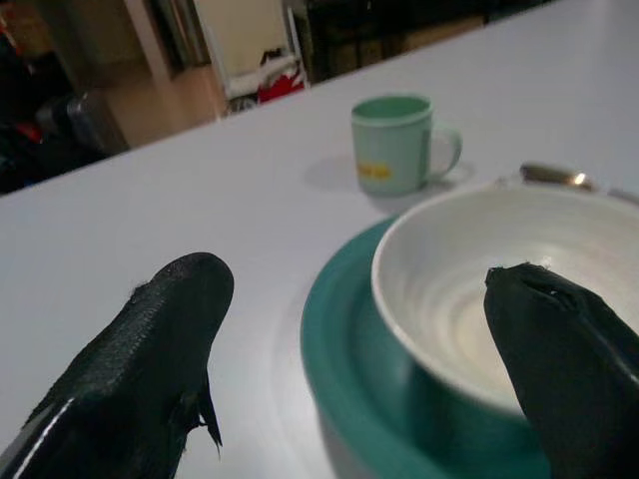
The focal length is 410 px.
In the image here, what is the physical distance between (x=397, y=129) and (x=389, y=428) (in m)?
0.236

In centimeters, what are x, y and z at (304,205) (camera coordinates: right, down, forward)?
(-2.0, -3.4, 39.9)

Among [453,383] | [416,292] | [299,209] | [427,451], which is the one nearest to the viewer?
[453,383]

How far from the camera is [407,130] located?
34.2 centimetres

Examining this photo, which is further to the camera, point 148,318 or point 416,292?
point 416,292

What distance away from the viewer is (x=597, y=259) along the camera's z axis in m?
0.228

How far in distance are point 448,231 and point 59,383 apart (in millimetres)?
223

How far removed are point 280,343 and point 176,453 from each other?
7.71 inches

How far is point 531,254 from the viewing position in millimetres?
247

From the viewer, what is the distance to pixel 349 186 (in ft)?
1.356

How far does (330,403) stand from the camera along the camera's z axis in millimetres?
193

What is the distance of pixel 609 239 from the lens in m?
0.223

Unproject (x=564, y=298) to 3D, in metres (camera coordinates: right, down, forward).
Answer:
(0.045, 0.011, 0.075)

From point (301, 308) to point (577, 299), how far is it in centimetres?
22.4

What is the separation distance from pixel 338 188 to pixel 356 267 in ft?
0.512

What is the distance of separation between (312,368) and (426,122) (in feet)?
0.789

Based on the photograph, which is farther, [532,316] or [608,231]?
[608,231]

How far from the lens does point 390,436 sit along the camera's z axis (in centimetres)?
18.2

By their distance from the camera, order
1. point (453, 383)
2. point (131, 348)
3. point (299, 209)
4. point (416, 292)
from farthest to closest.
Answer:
point (299, 209)
point (416, 292)
point (453, 383)
point (131, 348)

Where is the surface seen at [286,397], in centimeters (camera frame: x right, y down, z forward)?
(-2.2, 9.1, 23.4)

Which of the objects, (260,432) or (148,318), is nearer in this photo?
(148,318)

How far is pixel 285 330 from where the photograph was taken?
10.72 inches

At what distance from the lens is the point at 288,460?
20.6cm
